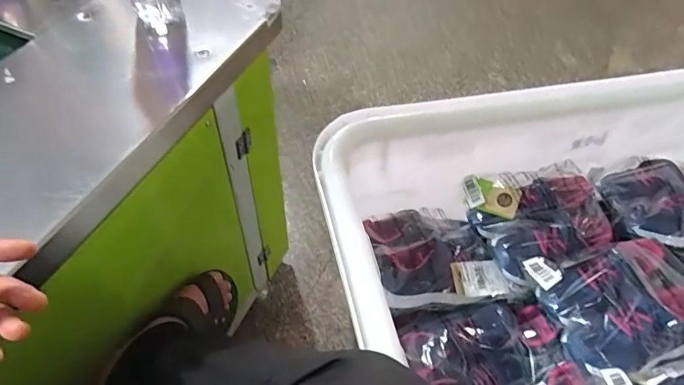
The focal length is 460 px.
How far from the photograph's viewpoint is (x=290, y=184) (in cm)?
137.0

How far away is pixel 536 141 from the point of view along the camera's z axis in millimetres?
712

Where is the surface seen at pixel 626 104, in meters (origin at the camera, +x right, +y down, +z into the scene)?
(0.432, -0.134, 0.703)

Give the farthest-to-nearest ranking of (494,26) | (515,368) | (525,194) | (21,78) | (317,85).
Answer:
(494,26)
(317,85)
(525,194)
(515,368)
(21,78)

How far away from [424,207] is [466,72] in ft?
3.844

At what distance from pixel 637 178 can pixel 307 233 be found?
77.7cm

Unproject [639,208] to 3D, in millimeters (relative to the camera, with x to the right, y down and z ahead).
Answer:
(456, 25, 708)

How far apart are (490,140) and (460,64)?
1.189 metres

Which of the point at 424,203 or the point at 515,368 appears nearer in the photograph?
the point at 515,368

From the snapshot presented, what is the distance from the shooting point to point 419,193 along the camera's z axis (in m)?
0.723

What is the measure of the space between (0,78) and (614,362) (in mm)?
805

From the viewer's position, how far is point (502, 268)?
2.187 feet

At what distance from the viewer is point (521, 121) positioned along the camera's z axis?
2.204 ft

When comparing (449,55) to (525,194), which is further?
(449,55)

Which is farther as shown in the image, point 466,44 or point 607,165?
point 466,44

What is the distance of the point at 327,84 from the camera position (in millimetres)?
1682

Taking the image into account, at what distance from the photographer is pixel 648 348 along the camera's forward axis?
565 millimetres

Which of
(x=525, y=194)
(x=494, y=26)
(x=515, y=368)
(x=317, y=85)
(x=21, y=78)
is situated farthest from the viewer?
(x=494, y=26)

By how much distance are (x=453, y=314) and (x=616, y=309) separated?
0.206 meters

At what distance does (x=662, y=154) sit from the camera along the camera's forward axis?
2.645ft

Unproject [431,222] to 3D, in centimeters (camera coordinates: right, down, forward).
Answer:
(13.8, 4.7, 71.0)

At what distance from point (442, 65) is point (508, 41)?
292 mm

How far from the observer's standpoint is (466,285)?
25.96 inches
